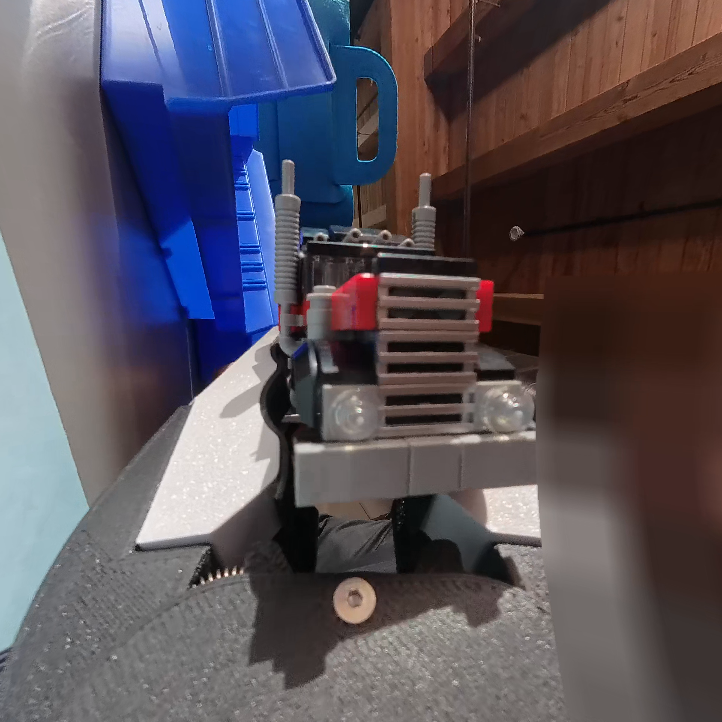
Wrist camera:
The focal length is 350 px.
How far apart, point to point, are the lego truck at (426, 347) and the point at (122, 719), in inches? 2.4 in
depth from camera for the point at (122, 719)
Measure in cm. 3.9 cm
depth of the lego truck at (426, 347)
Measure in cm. 5.9 cm
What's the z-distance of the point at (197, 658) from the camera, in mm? 44 mm
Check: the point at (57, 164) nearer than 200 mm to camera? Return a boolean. true
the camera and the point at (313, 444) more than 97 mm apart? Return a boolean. false
